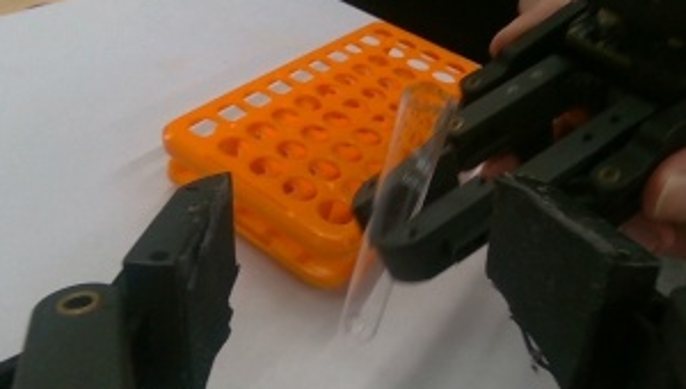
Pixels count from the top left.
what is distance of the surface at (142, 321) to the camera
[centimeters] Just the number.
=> 7.2
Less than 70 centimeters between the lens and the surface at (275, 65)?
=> yes
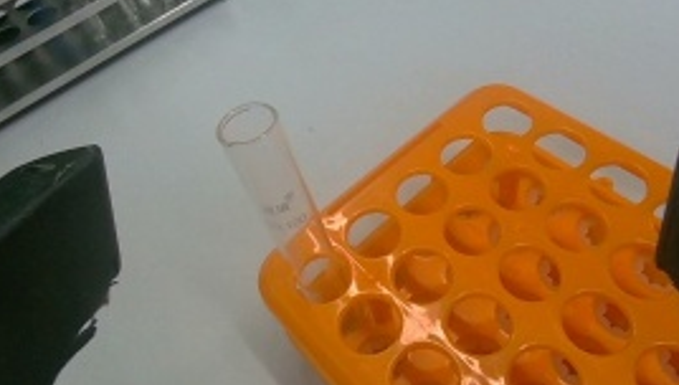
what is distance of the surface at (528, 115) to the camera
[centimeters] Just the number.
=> 20.3
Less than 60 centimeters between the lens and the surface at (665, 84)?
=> yes
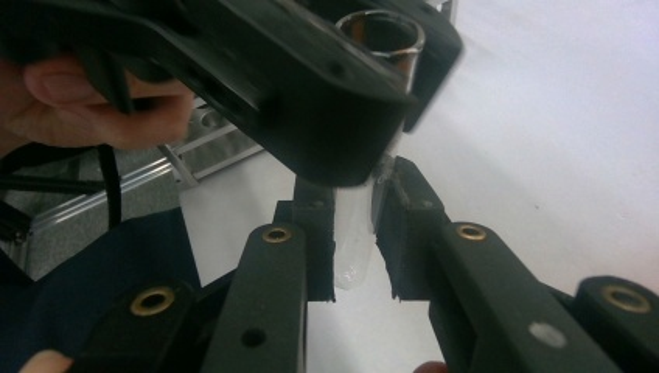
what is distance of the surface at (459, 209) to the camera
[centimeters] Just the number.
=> 22.1
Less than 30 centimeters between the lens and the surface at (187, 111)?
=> yes
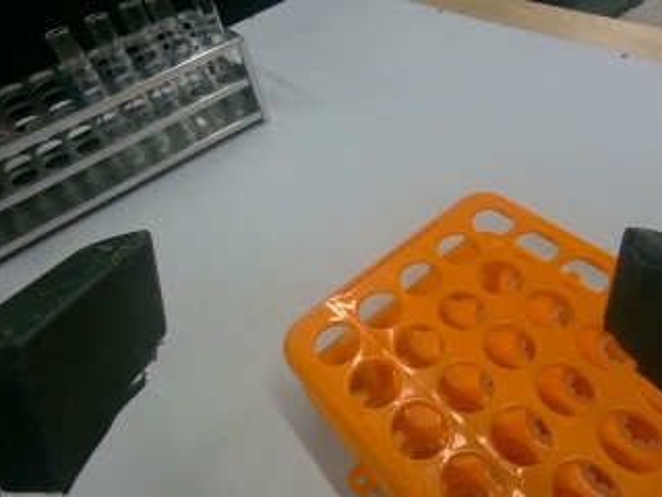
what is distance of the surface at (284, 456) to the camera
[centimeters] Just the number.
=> 19.7
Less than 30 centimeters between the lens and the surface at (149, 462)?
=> yes
